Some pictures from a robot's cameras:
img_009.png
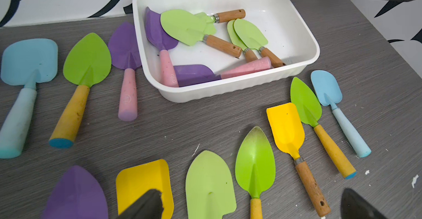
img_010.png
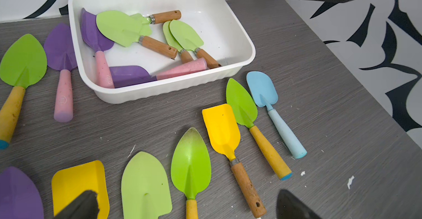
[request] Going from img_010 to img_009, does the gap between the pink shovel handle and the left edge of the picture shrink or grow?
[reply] grow
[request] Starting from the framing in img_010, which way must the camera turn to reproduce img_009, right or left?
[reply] left
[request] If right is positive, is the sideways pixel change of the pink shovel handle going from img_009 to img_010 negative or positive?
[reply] negative
